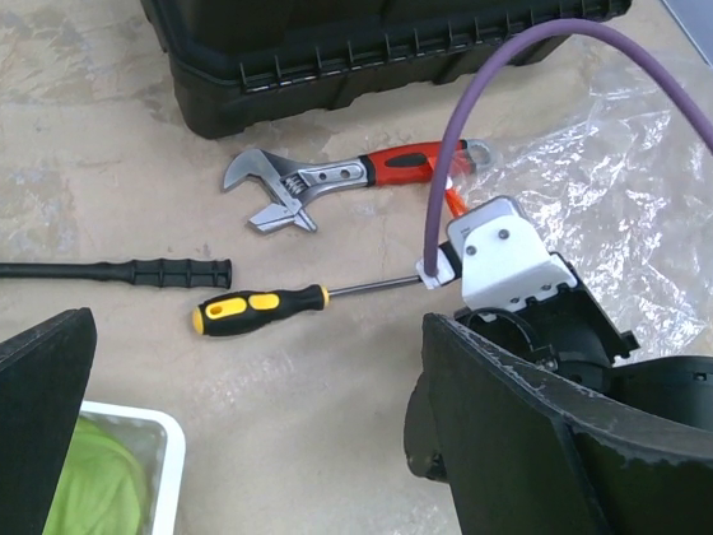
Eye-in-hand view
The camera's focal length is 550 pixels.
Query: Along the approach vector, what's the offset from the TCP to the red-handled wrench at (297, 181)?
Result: ~25.5 cm.
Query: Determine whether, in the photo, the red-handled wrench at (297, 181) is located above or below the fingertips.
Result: Above.
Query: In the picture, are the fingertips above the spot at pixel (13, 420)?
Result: Yes.
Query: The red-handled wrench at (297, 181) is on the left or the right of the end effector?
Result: Right.
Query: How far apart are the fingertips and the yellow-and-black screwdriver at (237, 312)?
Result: ~24.6 cm.
